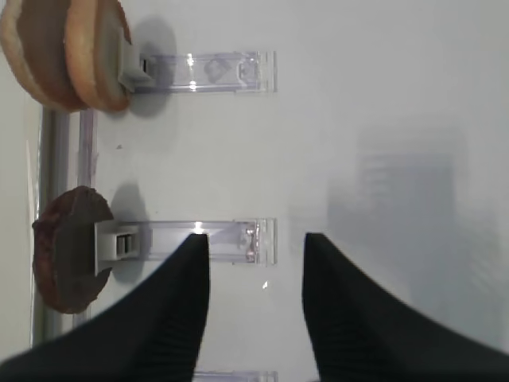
how far forward along the gripper's pointing direction is the spare patty relative to the finger tips
[millimeters] No need to be exact.
128 mm or so.
What planar move lines the claw up with the bun tops, no forward motion? [millimeters] No need to be exact.
119 mm left and 51 mm up should do it.
Which way, and how far, should the hand shift sideways to be centered on the spare patty? [millimeters] No need to be exact.
Best guess: 128 mm left.
